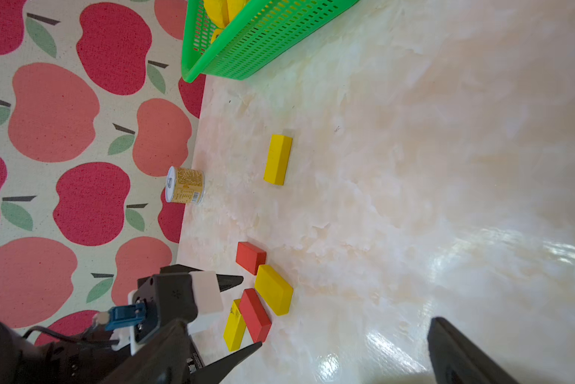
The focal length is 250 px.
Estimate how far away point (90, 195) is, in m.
0.602
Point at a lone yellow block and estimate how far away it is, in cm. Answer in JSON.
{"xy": [277, 159], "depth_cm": 33.0}
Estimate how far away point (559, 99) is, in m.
0.141
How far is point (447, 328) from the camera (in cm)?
8.6
